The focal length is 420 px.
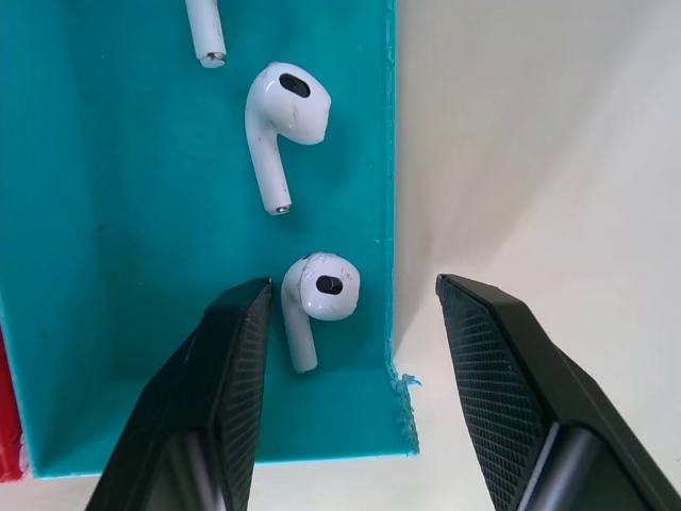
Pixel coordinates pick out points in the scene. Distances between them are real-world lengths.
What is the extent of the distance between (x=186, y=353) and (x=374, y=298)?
57 millimetres

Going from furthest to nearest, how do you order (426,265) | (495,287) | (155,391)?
(426,265), (495,287), (155,391)

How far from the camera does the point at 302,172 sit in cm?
10.2

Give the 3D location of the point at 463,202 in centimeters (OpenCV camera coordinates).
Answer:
(3.4, -1.4, 11.2)

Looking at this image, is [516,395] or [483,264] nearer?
[516,395]

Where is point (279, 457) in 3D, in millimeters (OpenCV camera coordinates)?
(-11, 41, 85)

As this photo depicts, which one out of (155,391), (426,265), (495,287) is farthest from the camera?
(426,265)

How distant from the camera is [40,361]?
3.14 inches

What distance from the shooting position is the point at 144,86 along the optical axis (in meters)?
0.095

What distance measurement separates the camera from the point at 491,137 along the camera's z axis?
0.361 feet

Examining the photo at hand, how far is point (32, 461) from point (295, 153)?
0.083 meters

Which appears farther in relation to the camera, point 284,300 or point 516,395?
point 284,300

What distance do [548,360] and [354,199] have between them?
2.31 inches

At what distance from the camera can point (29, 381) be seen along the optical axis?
0.252ft

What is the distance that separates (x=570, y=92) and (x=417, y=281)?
0.214 ft

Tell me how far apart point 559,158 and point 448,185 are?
34mm

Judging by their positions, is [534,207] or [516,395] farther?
[534,207]

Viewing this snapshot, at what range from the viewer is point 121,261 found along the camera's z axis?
0.337ft

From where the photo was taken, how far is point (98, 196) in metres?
0.099

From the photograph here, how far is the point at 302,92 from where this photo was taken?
86 millimetres

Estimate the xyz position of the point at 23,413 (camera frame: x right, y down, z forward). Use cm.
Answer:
(-5.7, 2.9, 7.7)

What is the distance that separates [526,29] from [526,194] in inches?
1.66

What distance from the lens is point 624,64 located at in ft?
0.361
